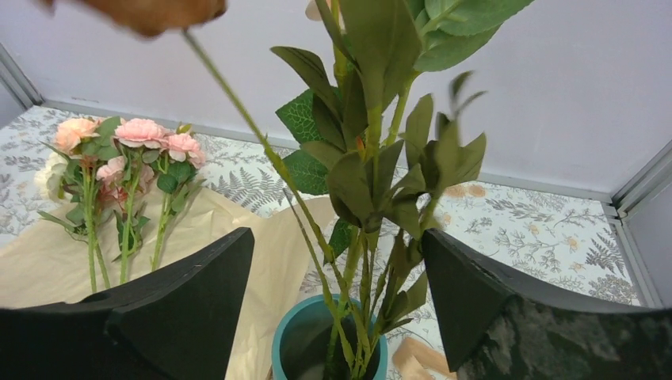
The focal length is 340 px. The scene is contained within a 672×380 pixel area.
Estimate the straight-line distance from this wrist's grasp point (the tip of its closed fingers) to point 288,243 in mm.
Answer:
201

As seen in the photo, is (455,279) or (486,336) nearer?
(486,336)

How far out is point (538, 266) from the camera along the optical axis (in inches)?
19.56

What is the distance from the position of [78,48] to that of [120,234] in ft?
1.22

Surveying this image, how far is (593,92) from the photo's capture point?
48.7cm

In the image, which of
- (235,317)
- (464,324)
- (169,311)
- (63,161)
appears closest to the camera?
(169,311)

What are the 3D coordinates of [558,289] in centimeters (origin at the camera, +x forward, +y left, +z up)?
(8.2, -5.3, -2.3)

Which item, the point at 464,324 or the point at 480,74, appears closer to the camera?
the point at 464,324

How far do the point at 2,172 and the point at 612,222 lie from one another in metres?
1.04

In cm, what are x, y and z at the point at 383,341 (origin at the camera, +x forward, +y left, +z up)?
(21.1, -2.8, -9.1)

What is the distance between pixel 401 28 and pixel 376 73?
14 mm

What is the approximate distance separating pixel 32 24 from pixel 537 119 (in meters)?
0.86

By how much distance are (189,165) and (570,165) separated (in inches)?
25.68

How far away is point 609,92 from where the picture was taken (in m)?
0.48

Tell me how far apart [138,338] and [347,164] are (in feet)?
0.26

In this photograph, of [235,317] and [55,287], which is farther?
[55,287]

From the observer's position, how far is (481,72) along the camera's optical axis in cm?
49.9

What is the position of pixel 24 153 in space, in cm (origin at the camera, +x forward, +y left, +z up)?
(60.3, 56.1, 7.3)

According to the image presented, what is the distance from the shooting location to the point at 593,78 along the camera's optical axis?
47.4cm

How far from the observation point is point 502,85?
507 mm

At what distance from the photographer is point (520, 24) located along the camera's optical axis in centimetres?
44.1

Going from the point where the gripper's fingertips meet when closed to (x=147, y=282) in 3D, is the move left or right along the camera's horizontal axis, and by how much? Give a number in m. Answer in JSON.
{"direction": "left", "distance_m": 0.048}

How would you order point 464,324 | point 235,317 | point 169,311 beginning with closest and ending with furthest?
point 169,311
point 464,324
point 235,317

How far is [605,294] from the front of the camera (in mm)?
470

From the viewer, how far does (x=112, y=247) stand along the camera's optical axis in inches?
19.05

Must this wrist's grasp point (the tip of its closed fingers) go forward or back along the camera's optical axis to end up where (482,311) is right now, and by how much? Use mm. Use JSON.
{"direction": "back", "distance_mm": 60}

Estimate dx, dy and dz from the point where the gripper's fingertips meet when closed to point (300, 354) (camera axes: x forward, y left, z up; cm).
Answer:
(9.6, 2.7, -9.7)
